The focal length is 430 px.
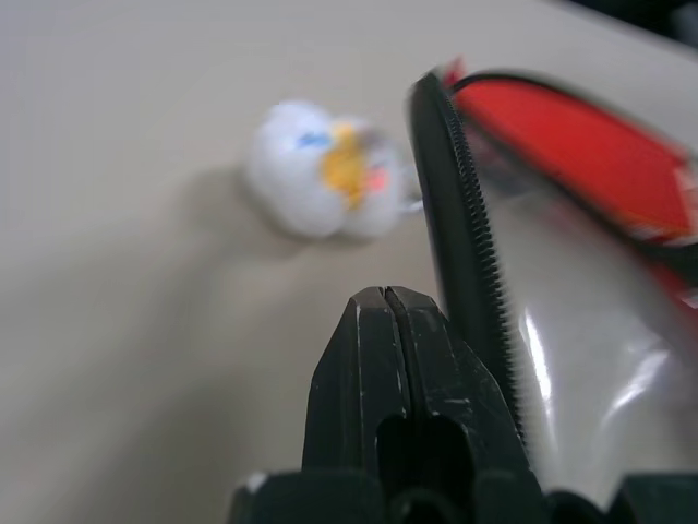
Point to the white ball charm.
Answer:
(322, 168)

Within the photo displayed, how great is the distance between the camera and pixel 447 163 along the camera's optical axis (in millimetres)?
95

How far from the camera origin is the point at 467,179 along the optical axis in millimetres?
93

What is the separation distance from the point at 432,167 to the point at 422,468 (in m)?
0.063

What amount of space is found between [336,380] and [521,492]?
0.029m

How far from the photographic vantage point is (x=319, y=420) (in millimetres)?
63

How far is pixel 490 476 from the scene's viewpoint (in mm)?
55

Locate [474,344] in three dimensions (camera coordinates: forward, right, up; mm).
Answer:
(80, 22, -16)

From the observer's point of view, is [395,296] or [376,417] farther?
[395,296]

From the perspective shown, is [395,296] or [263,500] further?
[395,296]

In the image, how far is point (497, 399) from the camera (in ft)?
0.209

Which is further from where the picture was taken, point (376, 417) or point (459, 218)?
point (459, 218)

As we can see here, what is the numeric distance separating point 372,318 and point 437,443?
2.3cm

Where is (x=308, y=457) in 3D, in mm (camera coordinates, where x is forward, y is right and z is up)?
(59, -7, -28)

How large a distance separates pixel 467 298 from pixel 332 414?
37 millimetres

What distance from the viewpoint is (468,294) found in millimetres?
85

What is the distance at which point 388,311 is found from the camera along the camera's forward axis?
77 millimetres

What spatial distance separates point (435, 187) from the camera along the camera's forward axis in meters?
0.096
